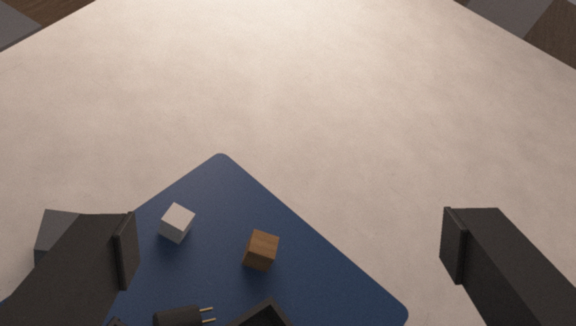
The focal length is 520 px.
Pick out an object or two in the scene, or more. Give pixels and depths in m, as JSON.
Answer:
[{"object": "cube", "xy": [176, 223], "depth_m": 0.600}, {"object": "charger", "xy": [181, 316], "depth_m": 0.539}, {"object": "block", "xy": [260, 250], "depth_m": 0.609}]

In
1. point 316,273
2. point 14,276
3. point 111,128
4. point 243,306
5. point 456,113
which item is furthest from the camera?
point 456,113

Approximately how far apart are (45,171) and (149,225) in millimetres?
140

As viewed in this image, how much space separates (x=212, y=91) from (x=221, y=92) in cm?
1.4

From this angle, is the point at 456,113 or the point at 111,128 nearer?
the point at 111,128

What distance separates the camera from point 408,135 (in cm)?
89.8

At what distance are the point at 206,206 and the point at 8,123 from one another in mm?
267

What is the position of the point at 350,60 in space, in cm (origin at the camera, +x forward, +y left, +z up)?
(98.7, -11.8, 19.4)

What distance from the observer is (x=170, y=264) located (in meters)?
0.597

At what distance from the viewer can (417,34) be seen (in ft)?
3.733

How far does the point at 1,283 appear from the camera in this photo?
1.718 feet

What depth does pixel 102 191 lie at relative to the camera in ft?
2.067

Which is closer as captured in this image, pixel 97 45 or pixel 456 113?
pixel 97 45

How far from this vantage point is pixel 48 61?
73.5 centimetres

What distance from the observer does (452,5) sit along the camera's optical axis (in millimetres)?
1294

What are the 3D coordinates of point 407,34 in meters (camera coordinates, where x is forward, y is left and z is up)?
(1.126, -0.260, 0.279)

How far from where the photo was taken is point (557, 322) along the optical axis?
9.2 cm

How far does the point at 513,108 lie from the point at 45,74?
34.54 inches
